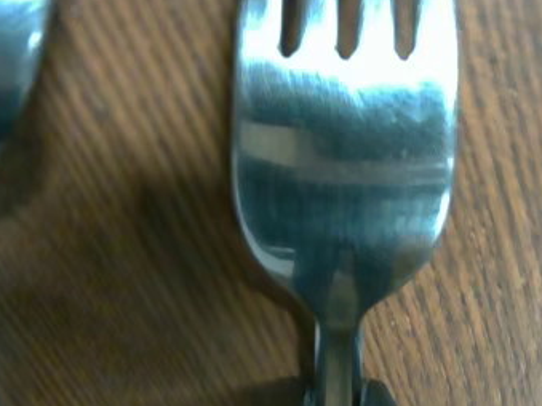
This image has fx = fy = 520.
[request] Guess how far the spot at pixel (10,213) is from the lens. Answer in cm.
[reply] about 8.8 centimeters
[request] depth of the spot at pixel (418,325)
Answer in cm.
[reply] about 8.6 centimeters
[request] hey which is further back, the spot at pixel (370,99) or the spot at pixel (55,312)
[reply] the spot at pixel (55,312)
